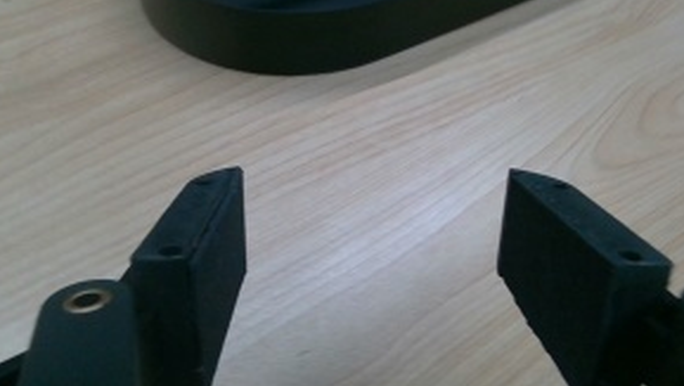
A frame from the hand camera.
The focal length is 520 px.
Pixel <547, 233> has a depth from the camera of 0.086 m.
Comparing how far pixel <484, 351> and pixel <389, 190> are from the camera, the nearer is pixel <484, 351>.
Between pixel <595, 318> and pixel <207, 100>, the greater distance from the camera belongs to pixel <207, 100>.
